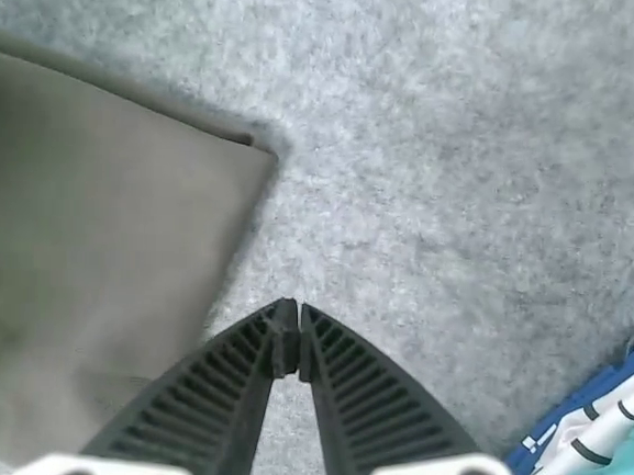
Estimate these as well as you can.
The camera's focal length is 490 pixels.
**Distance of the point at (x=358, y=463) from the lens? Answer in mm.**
80 millimeters

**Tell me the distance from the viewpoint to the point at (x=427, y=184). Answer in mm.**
204 millimeters

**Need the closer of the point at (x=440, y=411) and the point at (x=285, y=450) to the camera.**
the point at (x=440, y=411)

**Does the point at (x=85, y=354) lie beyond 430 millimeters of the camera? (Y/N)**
N

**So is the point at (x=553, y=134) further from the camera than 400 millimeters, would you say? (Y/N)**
N

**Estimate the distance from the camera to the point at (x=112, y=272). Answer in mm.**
214 millimeters

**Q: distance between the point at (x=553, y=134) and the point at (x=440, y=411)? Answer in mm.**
150 millimeters

